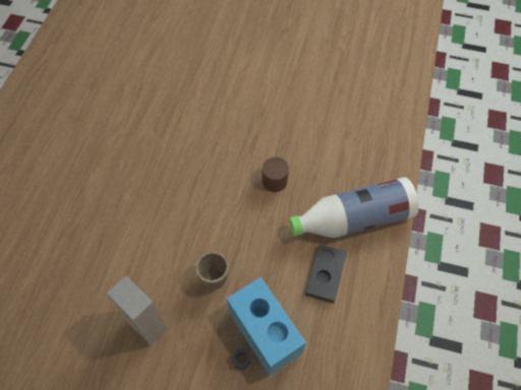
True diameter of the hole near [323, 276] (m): 0.02
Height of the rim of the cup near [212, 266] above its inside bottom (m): 0.05
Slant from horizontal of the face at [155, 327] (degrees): 90
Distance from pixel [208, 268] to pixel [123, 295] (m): 0.17
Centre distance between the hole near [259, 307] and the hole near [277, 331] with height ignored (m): 0.04
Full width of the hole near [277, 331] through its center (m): 0.03
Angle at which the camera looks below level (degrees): 61
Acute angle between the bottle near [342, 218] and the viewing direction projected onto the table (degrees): 74
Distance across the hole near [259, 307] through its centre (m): 0.03
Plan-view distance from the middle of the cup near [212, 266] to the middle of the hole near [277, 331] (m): 0.14
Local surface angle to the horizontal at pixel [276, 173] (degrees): 1
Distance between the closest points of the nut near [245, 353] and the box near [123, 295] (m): 0.10
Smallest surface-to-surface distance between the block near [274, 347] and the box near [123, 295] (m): 0.09
